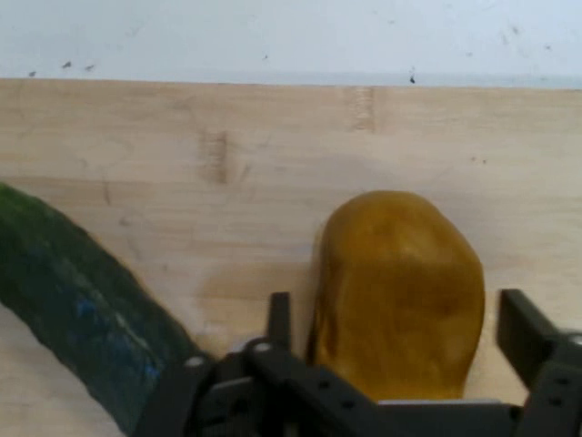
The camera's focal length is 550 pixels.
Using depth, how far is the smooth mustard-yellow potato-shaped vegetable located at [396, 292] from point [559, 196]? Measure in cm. Point [559, 196] lies at a distance from the smooth mustard-yellow potato-shaped vegetable located at [396, 292] of about 10.2 centimeters.
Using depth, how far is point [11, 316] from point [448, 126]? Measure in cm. Point [448, 126] lies at a distance from point [11, 316] of about 21.0 centimeters.
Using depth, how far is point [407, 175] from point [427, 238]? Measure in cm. Point [427, 238] lies at a distance from point [407, 175] of about 5.9 centimeters.
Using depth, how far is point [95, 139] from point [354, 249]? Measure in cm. Point [354, 249] lies at a distance from point [95, 139] of about 13.7 centimeters.
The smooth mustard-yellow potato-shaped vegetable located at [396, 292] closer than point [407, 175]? yes
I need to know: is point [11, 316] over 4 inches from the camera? yes
